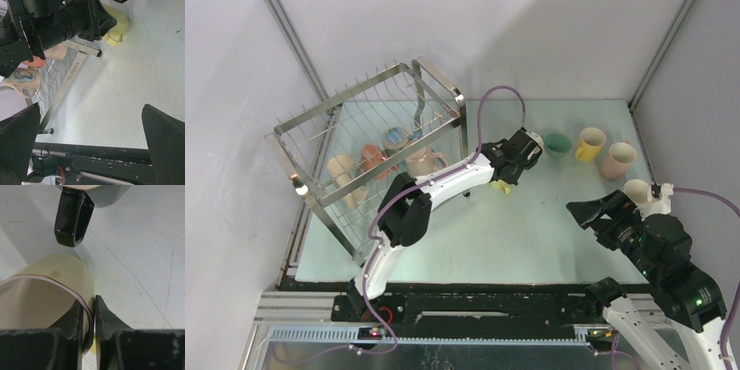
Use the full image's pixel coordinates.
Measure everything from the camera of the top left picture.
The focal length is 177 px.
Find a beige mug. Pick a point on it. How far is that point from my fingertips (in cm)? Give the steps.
Where the fingertips would meet: pixel (90, 107), depth: about 14.9 cm
Beige mug: pixel (25, 78), depth: about 70.3 cm
Forward = object depth - fingertip depth = 70.3 - 14.9 = 55.4 cm
Right of the fingertips: about -26.8 cm
Down from the fingertips: about -5.2 cm
Total distance = sqrt(forward^2 + right^2 + down^2) = sqrt(55.4^2 + (-26.8)^2 + (-5.2)^2) = 61.8 cm
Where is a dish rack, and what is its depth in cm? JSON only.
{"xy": [57, 73], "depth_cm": 65.2}
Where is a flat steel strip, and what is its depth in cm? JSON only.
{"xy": [74, 69], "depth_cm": 54.6}
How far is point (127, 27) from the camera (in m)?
0.47
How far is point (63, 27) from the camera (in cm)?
30.6
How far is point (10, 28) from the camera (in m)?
0.28
